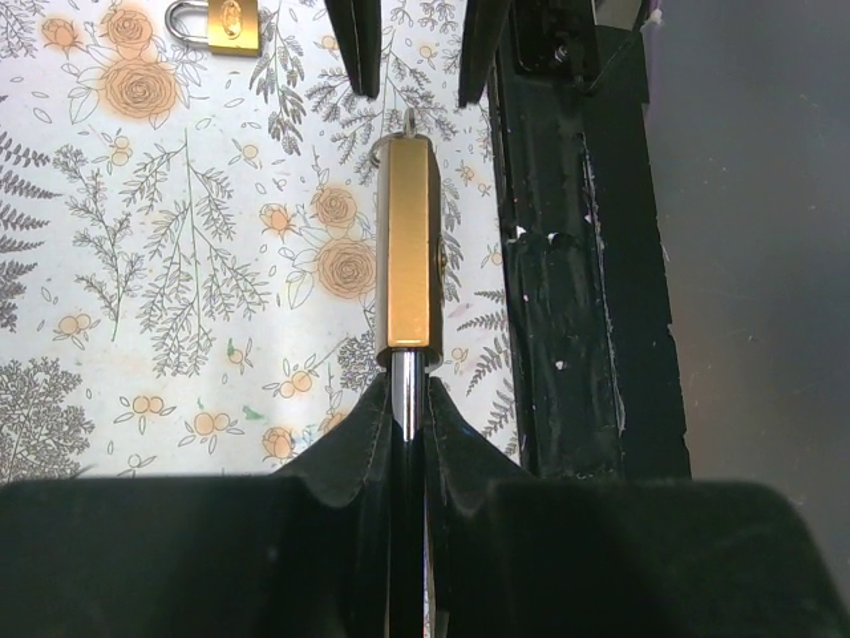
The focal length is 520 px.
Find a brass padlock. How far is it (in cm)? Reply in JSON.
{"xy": [229, 43], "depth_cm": 33.2}
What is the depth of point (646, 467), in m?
0.364
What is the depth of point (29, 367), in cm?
28.6
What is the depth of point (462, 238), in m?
0.358
